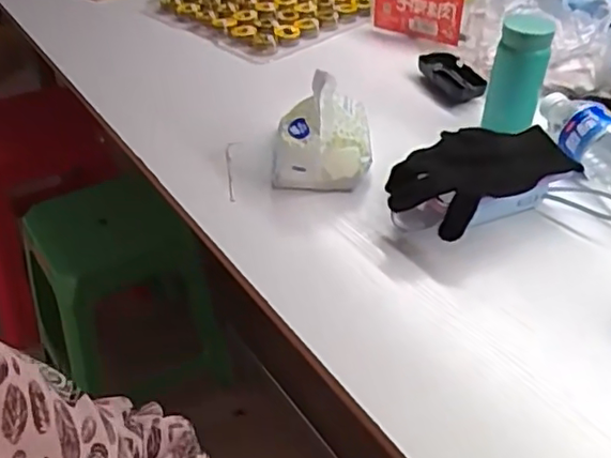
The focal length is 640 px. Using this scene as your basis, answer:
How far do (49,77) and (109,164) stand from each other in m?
1.052

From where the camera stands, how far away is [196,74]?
3.428ft

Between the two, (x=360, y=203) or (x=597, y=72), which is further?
(x=597, y=72)

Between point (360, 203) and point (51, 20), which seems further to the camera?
point (51, 20)

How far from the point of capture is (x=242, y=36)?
968 millimetres

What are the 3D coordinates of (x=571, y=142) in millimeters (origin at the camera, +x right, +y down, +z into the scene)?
(291, -94, 719)

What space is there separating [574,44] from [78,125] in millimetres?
996

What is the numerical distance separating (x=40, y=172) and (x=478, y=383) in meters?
1.244

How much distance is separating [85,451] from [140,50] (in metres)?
0.947

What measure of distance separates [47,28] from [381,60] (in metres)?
0.665

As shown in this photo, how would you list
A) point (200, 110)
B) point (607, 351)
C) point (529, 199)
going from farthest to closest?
point (200, 110) > point (529, 199) > point (607, 351)

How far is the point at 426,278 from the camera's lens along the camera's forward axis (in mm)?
604

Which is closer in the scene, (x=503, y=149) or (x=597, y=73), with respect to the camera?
(x=503, y=149)

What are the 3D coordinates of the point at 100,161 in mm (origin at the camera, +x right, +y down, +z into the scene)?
(-455, -150, 1401)

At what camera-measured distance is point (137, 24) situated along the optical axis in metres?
1.077

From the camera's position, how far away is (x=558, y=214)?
0.655 m

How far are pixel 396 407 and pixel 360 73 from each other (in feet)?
1.887

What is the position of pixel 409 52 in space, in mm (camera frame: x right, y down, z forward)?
(151, -257, 947)

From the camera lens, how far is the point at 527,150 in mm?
653

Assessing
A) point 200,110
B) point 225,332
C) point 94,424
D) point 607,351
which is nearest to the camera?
point 94,424

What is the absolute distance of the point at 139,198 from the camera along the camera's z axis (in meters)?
1.149

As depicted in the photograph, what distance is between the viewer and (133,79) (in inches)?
46.29

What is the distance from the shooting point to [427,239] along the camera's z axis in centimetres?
63.3
